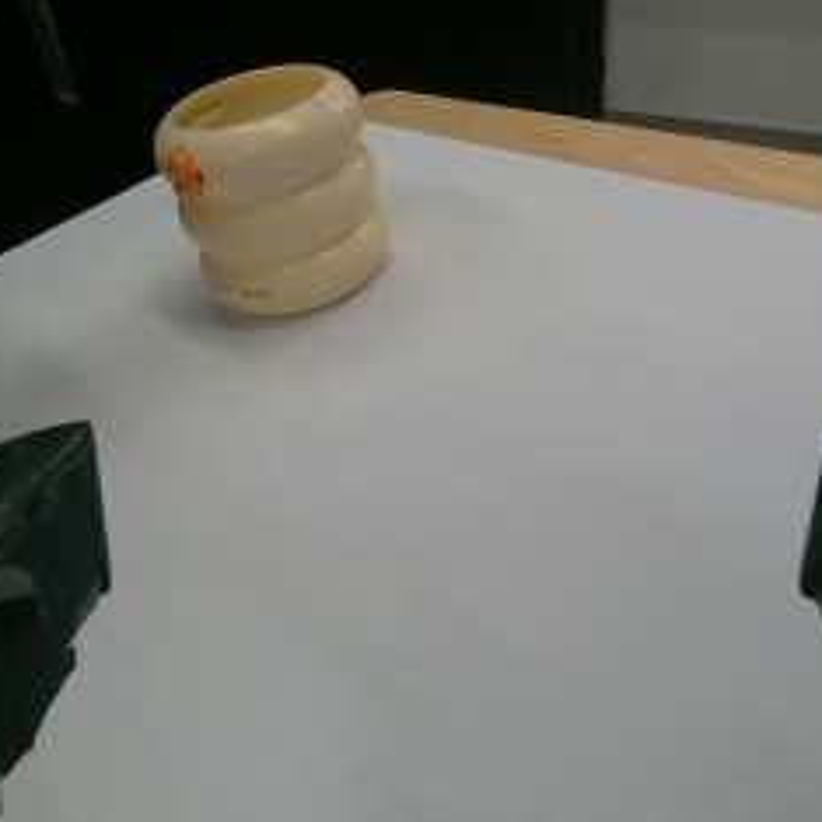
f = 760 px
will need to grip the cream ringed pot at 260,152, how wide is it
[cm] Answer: 9.4 cm
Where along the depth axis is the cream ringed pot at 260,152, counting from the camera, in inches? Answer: 13.1 in
